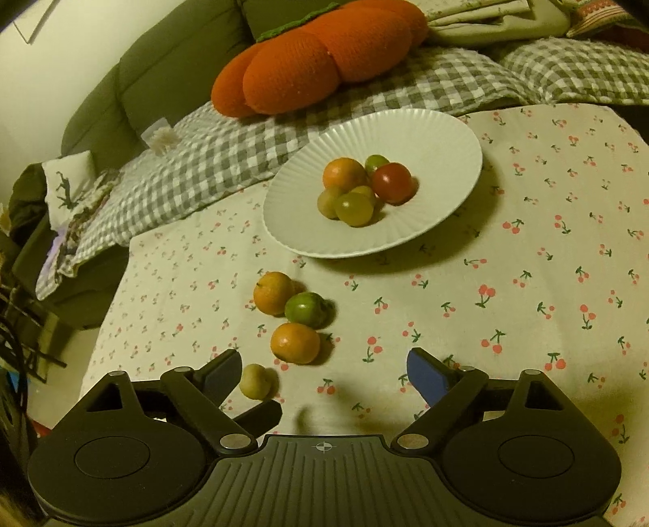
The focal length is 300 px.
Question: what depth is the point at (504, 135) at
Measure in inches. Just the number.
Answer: 9.9

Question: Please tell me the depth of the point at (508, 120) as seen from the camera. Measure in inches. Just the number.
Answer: 9.9

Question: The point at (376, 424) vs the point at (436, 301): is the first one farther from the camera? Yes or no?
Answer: no

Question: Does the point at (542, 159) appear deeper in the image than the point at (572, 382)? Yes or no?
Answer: yes

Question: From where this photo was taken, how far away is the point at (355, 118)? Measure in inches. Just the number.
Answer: 13.1

